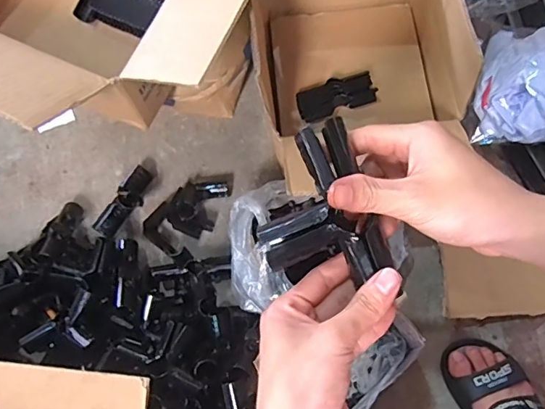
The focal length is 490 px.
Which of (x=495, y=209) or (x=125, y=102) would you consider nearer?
(x=495, y=209)

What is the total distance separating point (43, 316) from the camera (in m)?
0.797

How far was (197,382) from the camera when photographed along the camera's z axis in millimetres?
668

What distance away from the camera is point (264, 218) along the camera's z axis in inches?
27.49

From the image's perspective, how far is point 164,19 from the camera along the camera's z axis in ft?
2.217

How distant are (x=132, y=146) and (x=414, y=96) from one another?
0.504m

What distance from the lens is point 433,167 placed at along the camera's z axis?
1.012 ft

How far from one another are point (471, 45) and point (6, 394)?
721 mm

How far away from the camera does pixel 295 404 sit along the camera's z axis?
0.910 feet

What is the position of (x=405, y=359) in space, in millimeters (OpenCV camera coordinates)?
(188, 218, 665)

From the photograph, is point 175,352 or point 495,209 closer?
point 495,209

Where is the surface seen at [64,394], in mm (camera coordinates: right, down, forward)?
(-251, 232, 613)

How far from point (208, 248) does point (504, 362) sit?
49.5 cm

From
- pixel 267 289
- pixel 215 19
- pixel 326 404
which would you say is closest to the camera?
pixel 326 404

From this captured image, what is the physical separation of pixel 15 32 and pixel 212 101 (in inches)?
12.50

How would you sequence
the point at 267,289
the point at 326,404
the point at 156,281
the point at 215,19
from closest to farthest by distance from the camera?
1. the point at 326,404
2. the point at 215,19
3. the point at 267,289
4. the point at 156,281

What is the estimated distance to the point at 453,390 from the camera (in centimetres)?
70.8

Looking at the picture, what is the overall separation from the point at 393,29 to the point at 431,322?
0.549m

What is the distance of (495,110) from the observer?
2.523 feet

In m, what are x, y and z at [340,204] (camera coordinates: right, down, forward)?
(0.043, 0.001, 0.304)

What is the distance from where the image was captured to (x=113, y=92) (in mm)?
692

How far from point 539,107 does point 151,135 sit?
649 mm

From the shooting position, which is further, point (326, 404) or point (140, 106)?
point (140, 106)
